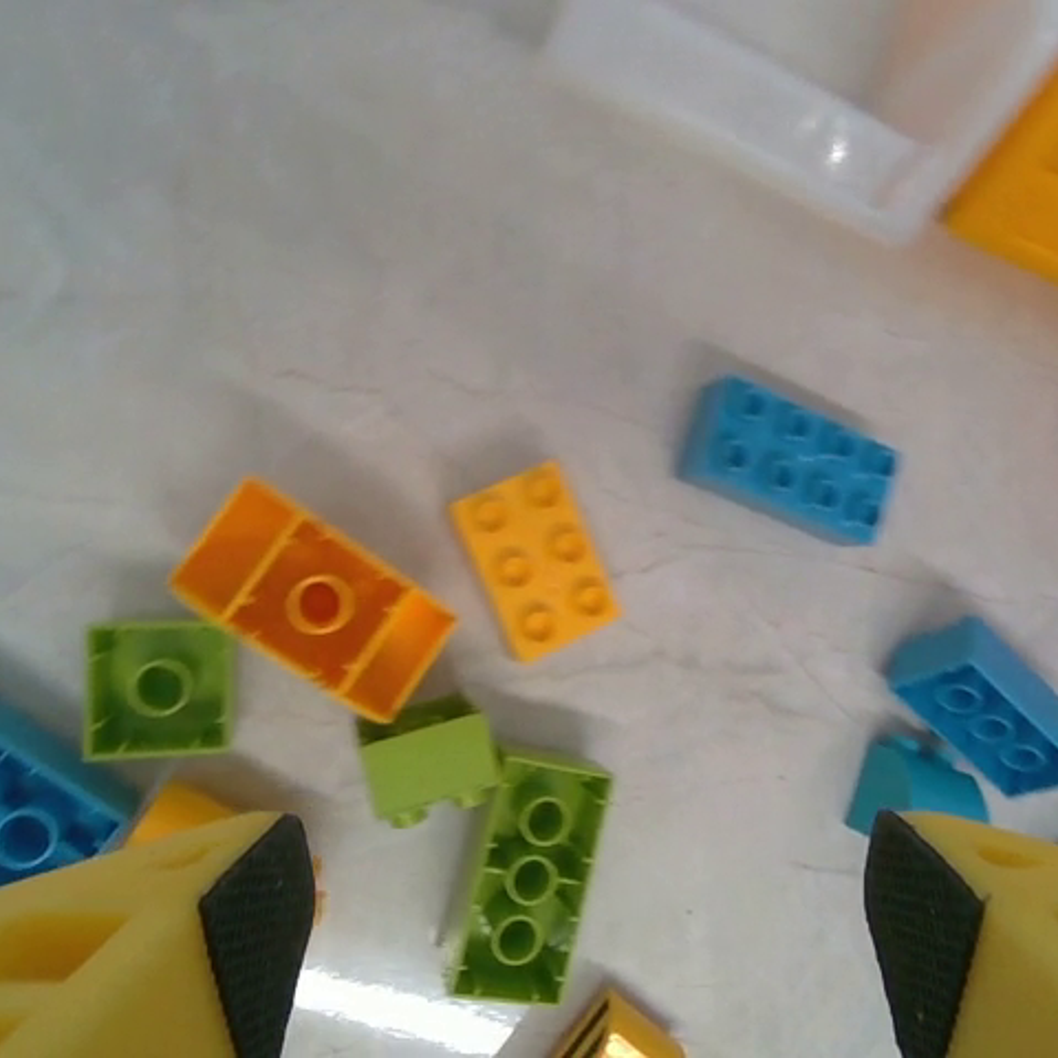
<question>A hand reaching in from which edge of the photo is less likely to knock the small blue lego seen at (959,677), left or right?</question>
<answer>Left.</answer>
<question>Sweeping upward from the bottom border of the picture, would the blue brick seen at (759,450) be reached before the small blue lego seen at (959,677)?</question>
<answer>No.</answer>
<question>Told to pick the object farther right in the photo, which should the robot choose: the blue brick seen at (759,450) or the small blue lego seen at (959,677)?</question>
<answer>The small blue lego.</answer>
